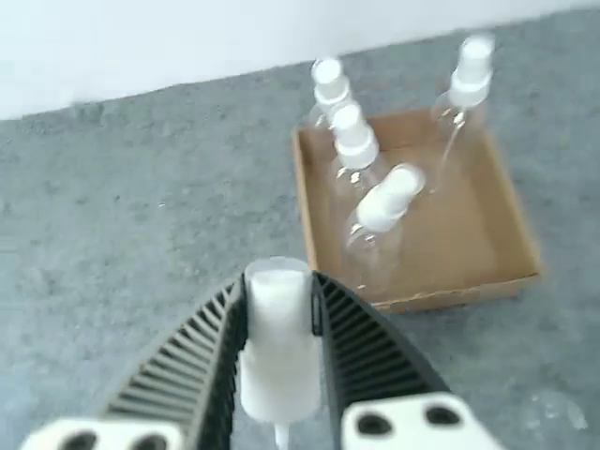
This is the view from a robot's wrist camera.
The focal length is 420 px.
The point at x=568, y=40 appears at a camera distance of 42.5 centimetres.
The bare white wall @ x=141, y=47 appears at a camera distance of 46.0 centimetres.
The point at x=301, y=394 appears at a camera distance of 13.5 centimetres.
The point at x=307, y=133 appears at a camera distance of 38.4 centimetres.
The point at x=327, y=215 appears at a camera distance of 39.4 centimetres.
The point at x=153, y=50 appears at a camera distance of 46.5 centimetres.
